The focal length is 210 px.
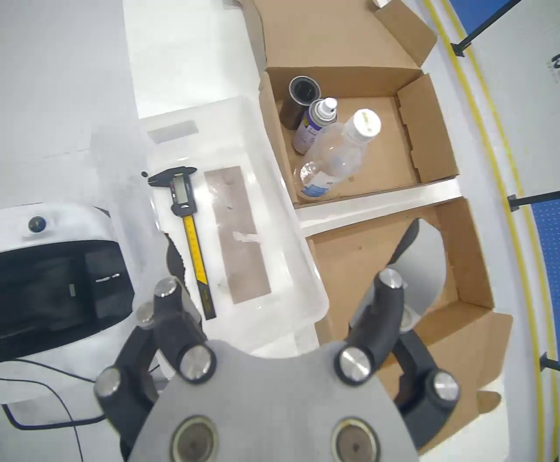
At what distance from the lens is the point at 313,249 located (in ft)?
0.948

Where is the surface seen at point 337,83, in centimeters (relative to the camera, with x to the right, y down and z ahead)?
(10.5, -25.1, 37.0)

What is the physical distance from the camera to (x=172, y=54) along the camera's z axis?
347 mm

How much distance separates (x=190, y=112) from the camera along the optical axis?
0.818ft

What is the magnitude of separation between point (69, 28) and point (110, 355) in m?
1.680

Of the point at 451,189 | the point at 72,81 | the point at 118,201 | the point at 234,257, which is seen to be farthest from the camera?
the point at 72,81

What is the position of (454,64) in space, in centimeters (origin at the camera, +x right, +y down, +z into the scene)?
(154.5, -139.6, 169.3)

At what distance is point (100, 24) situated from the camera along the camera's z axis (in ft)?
3.386

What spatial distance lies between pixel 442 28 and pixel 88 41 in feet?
9.105

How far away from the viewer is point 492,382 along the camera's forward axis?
39.5cm

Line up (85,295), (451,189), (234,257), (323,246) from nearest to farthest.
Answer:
(234,257)
(323,246)
(451,189)
(85,295)

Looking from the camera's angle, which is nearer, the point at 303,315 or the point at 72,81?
the point at 303,315

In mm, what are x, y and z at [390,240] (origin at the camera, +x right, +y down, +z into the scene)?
(210, 34, 392)

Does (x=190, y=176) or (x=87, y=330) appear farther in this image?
(x=87, y=330)

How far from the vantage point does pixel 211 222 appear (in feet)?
1.082

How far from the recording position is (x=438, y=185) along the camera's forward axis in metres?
0.434

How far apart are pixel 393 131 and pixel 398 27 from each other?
0.713 feet

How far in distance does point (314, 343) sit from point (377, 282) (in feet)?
1.042

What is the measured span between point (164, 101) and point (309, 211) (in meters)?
0.304

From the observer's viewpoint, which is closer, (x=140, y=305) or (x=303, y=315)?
(x=140, y=305)

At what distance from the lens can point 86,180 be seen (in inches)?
36.44

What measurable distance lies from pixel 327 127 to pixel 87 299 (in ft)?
2.954

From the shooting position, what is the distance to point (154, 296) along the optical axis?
0.079m
